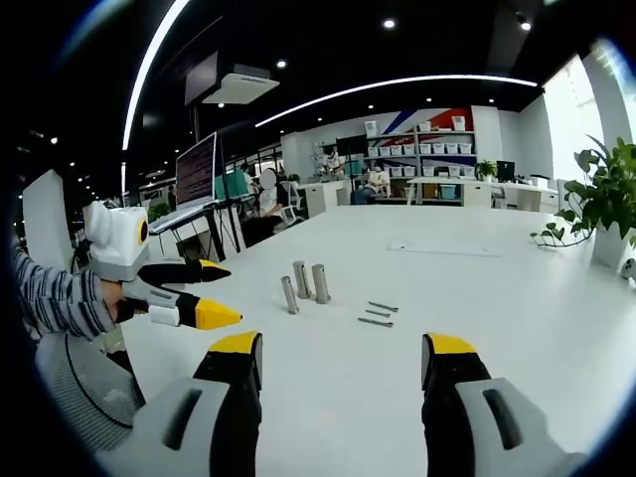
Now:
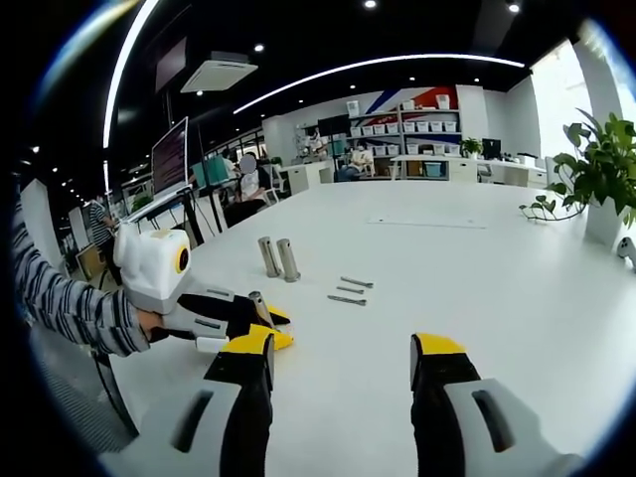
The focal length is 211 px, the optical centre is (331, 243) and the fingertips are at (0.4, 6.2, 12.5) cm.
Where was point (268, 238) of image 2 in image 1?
[303, 262]
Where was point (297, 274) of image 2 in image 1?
[328, 297]
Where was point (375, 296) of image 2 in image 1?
[400, 319]
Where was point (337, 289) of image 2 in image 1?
[366, 312]
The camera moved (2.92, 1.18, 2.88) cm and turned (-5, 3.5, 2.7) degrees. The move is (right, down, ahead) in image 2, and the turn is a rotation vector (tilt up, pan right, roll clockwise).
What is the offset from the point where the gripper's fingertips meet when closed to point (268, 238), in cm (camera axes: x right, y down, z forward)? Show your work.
Match in image 1: (303, 262)
Lens distortion: too large to triangulate
Depth ≈ 32.0 cm
Right of the camera ≈ -9.8 cm
Down from the camera ≈ -0.8 cm
Offset = (right, down, depth) − fingertips = (-9.8, -0.8, 32.0) − (0.4, 6.2, 12.5) = (-10.2, -7.0, 19.5) cm
Between the fingers? no
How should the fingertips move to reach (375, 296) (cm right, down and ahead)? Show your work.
Match in image 1: (400, 319)
Lens distortion: too large to triangulate
Depth ≈ 25.7 cm
Right of the camera ≈ 5.5 cm
Down from the camera ≈ 6.8 cm
Offset = (right, down, depth) − fingertips = (5.5, 6.8, 25.7) − (0.4, 6.2, 12.5) = (5.1, 0.6, 13.2) cm
Between the fingers? no
